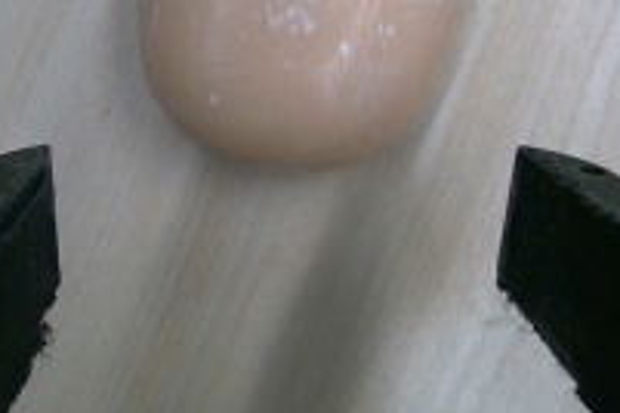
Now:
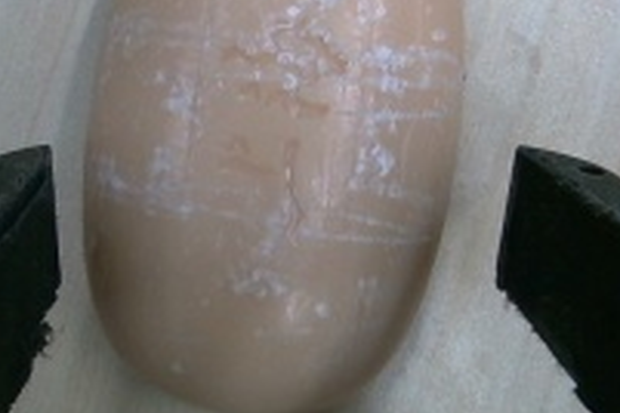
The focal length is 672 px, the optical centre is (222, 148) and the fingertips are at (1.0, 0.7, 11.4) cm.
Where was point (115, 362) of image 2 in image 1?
[155, 127]
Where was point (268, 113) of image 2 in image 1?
out of view
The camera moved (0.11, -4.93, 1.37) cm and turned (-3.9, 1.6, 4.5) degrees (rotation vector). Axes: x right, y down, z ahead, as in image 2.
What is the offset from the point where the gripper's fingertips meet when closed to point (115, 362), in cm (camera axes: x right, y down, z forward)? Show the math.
Match in image 1: (155, 127)
Lens distortion: small
Without the rotation = (155, 127) rotated by (3.9, -1.6, -4.5) degrees = (132, 87)
Parallax in y = 87 - 362 = -275 px
Pixels from centre = 87 - 148 = -61 px
Depth = (focal length * move down - pixels from centre * move ahead) / parallax = (672 * (-4.93) - (-61) * 1.37) / (-275) = (-3312.96 - (-83.57)) / (-275) = -3229.39 / (-275) = 11.7 cm
Right of the camera = (x - centre x) * depth / focal length = (115 - 222) * 11.7 / 672 = -1.9 cm
Down from the camera = (y - centre y) * depth / focal length = (362 - 148) * 11.7 / 672 = 3.7 cm
Offset = (right, down, depth) - fingertips = (-1.9, 3.7, 11.7) - (1.0, 0.7, 11.4) = (-2.9, 3.0, 0.3) cm
Between the fingers? no
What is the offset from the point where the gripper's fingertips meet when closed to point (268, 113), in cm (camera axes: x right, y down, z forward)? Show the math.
Match in image 1: out of view, so can't triangulate
Depth by eye ~ 9.6 cm
Right of the camera = (x - centre x) * depth / focal length = (268 - 222) * 9.6 / 672 = 0.7 cm
Down from the camera = (y - centre y) * depth / focal length = (113 - 148) * 9.6 / 672 = -0.5 cm
Offset = (right, down, depth) - fingertips = (0.7, -0.5, 9.6) - (1.0, 0.7, 11.4) = (-0.3, -1.2, -1.8) cm
Between the fingers? maybe
